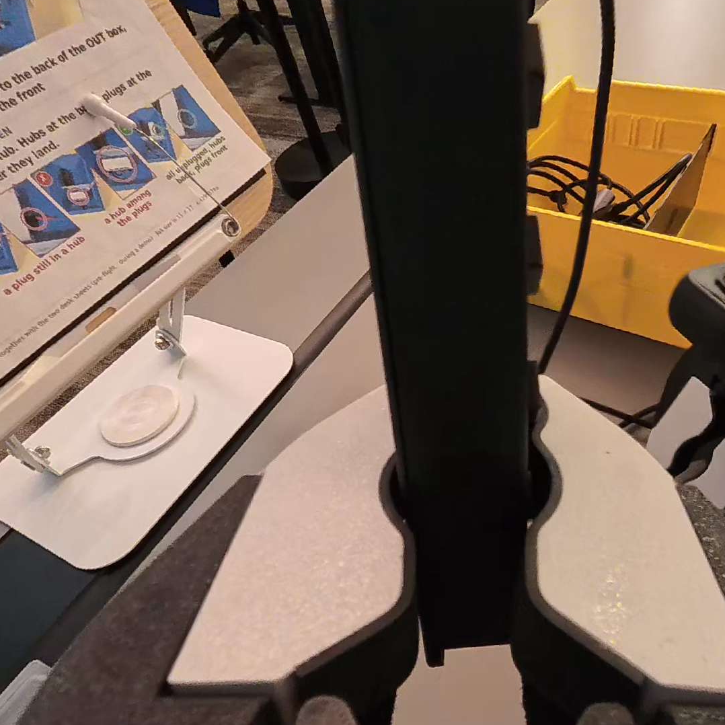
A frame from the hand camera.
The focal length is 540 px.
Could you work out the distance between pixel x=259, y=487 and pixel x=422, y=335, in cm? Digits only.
4.0

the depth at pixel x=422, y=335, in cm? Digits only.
7.6

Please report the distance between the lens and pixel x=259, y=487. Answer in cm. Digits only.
9.4

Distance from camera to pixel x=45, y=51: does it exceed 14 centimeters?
yes

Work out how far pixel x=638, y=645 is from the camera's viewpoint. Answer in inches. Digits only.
2.3

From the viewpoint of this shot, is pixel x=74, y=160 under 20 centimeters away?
no

